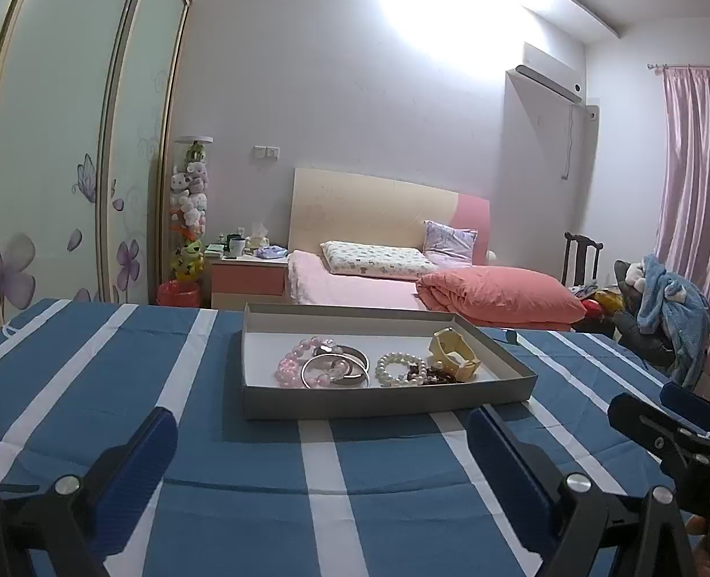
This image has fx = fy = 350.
What is the distance between the camera and the nightstand at (250, 277)? (in meters)
Answer:
It's 1.99 metres away.
What distance is the pink quilt at (497, 292) from the camera at? (in meters)
Answer:
Approximately 1.36 metres.
Which one is more in the foreground, the grey shallow tray at (382, 401) or the striped cloth at (222, 513)?
Answer:
Closer: the striped cloth
Looking at this photo, what's the depth of point (273, 327)? (in meters)
Answer:
I'd estimate 0.46 metres.
Point (517, 186) — depth? (in meters)
Answer:
I'd estimate 2.63 metres.
Could you work out the distance between the pink quilt at (497, 292) and the nightstand at (250, 277)? (in meters)
Answer:
Around 1.34 metres, point to point.
